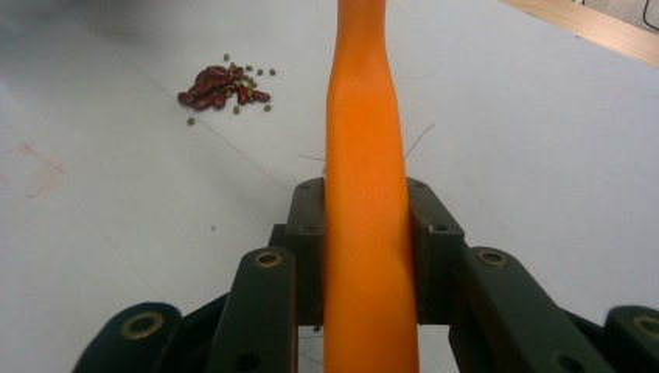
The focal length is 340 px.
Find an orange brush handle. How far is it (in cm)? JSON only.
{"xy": [369, 272], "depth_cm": 8.1}
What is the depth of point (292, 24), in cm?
30.0
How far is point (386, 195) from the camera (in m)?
0.090
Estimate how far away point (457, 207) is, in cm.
21.5
